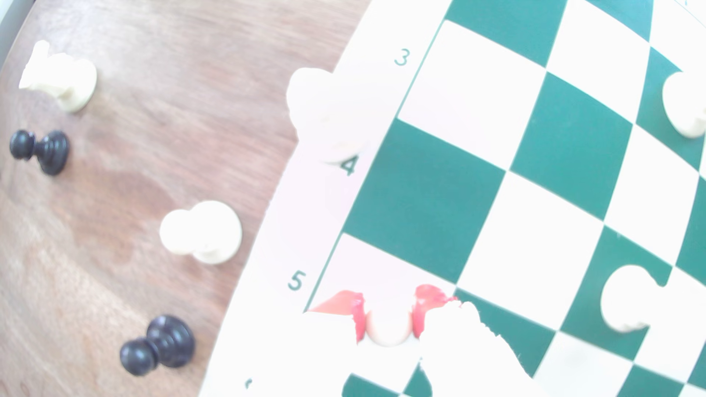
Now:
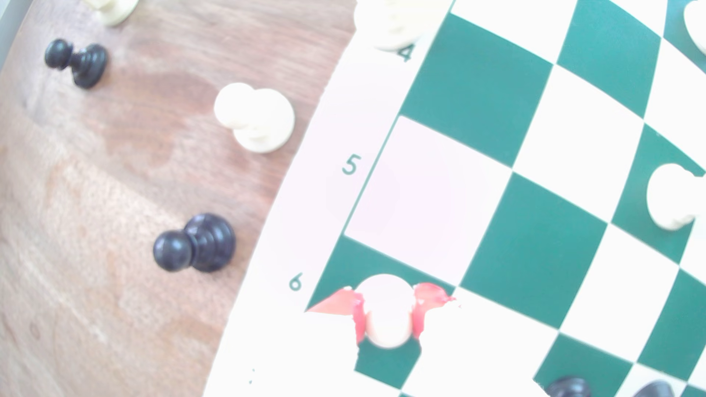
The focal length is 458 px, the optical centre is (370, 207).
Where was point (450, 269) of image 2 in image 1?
[392, 377]
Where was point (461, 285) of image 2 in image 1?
[403, 391]
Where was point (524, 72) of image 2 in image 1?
[472, 181]
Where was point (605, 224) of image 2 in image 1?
[552, 332]
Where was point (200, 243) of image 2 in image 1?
[161, 347]
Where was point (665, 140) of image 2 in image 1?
[627, 241]
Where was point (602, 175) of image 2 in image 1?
[552, 284]
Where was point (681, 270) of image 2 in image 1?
[635, 366]
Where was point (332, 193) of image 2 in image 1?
[279, 306]
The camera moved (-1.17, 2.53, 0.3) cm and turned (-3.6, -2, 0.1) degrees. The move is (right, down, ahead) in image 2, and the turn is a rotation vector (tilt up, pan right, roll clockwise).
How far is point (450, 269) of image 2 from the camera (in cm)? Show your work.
In image 1: (392, 377)
Lens distortion: too large to triangulate
Depth by eye ≈ 12.7 cm
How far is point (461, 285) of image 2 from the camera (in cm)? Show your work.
In image 1: (403, 391)
Lens distortion: too large to triangulate
Depth by eye ≈ 12.7 cm
